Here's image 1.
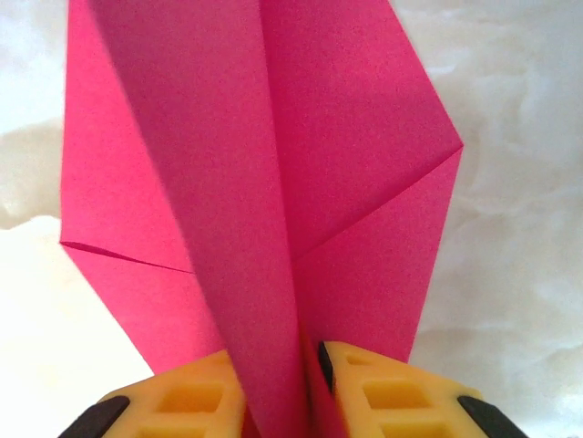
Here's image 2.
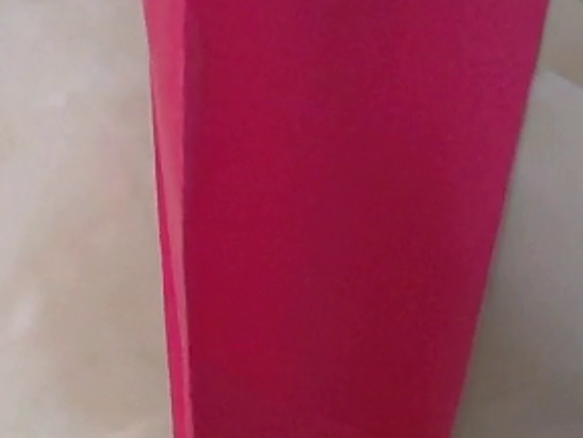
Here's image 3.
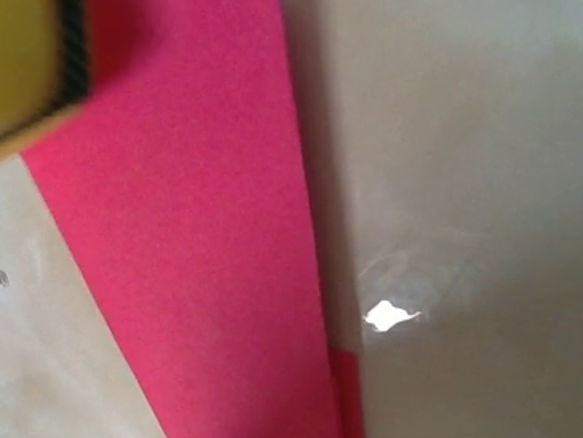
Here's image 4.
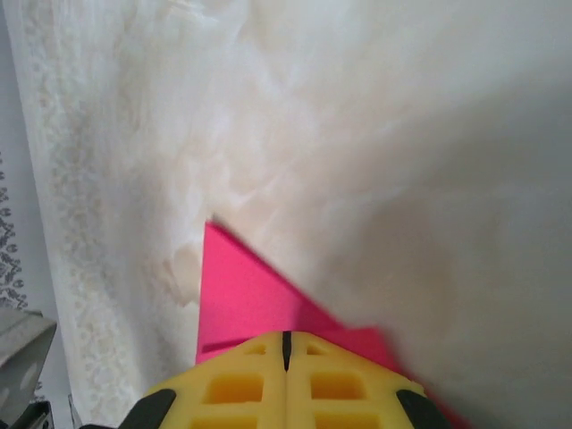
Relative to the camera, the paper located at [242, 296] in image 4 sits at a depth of 111 mm.
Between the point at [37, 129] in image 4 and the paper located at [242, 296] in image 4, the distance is 469 mm.
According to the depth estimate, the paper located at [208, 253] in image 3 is 76 mm from the camera.
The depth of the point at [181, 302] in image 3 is 82 mm.
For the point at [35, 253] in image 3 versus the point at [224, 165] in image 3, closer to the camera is the point at [224, 165] in image 3.
